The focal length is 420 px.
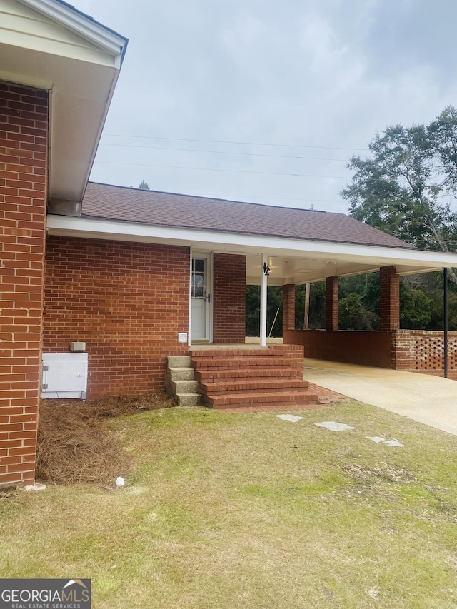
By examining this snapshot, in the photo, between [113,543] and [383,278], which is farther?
[383,278]

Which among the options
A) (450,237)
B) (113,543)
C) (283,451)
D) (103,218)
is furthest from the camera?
(450,237)

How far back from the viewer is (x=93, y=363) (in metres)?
7.30

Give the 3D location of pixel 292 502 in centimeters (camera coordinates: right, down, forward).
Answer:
(49, 151, 319)

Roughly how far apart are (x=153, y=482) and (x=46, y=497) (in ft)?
2.73

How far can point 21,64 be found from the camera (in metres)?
3.14

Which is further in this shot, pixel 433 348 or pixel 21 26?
pixel 433 348

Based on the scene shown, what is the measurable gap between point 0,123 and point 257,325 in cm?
2606

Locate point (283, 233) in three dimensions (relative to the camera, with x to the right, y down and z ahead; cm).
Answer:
(116, -152, 891)

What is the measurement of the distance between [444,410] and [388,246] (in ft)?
14.0

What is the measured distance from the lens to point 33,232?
339cm

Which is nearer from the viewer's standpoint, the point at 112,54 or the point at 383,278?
the point at 112,54

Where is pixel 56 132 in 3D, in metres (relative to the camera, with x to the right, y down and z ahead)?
(-1.72, -1.72, 4.17)

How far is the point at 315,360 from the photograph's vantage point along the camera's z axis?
14.6 m

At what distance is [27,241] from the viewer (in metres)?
3.37

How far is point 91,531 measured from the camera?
2.63 meters

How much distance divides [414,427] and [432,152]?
2769cm

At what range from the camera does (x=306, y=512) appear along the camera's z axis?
3029 millimetres

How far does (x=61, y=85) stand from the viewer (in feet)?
11.1

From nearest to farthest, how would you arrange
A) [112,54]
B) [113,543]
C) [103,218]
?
[113,543], [112,54], [103,218]

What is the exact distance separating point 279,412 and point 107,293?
3.62 meters

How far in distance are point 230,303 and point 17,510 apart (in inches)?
277

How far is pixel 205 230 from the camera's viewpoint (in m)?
7.60
